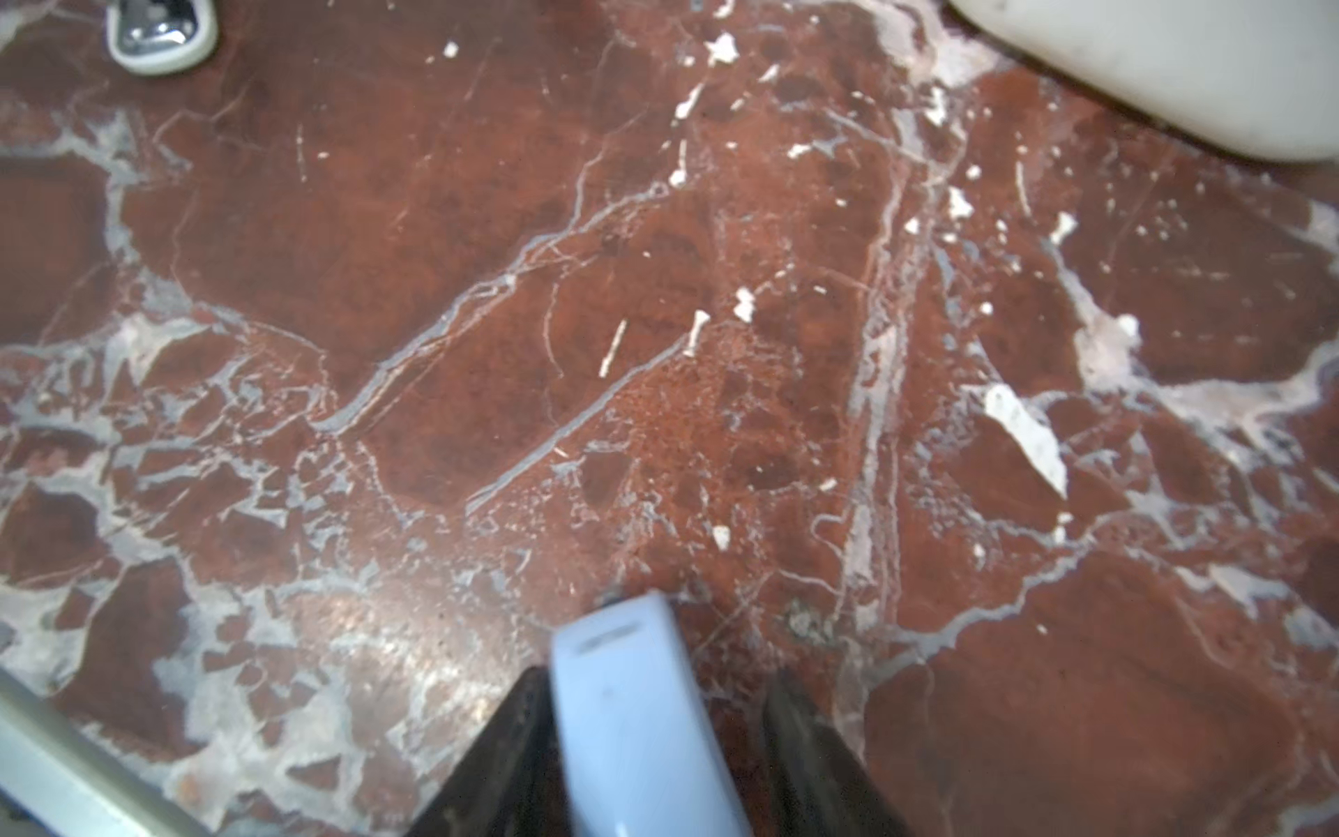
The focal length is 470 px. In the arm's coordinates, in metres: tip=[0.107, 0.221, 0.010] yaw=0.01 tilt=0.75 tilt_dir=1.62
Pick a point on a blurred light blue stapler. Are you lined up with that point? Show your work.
Blurred light blue stapler: pixel (637, 724)
Spot straight below the gripper: (647, 691)
Gap right in the image ≈ 0.000 m
Gap up in the image ≈ 0.002 m
Image right, in the arm's axes = (cos(yaw), sin(yaw)) = (cos(0.01), sin(0.01)) = (1.000, 0.010)
Image up, in the arm's axes = (-sin(yaw), cos(yaw)) = (-0.010, 1.000)
Move = gap right * image right + gap up * image up = 0.000 * (1.000, 0.010) + 0.002 * (-0.010, 1.000) = (0.000, 0.002) m
Target = tip + move = (0.107, 0.221) + (0.000, 0.002) = (0.107, 0.223) m
Distance to move = sqrt(0.000^2 + 0.002^2) = 0.002 m
Lined up (within 0.02 m)? 0.002 < 0.02, so yes
